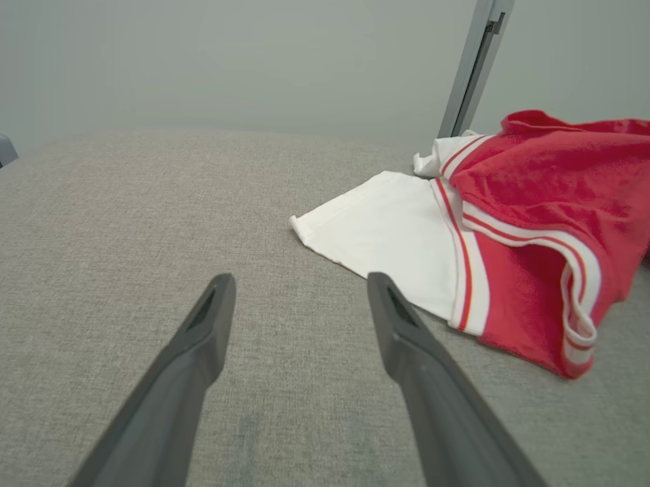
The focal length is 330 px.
Pixel (x=399, y=80) has a depth from the camera of 66.0cm.
From the lens, pixel (x=382, y=123) is about 70.9cm away.
The camera is separated from pixel (x=107, y=186) by 27.7cm.
Between the garment near (x=527, y=202) and pixel (x=369, y=197), the object deeper in the scene is pixel (x=369, y=197).
With pixel (x=323, y=454) set to zero depth, pixel (x=535, y=195) sits at 9.6cm.
The actual distance between the garment near (x=527, y=202) and pixel (x=107, y=186) is close to 33.0cm.
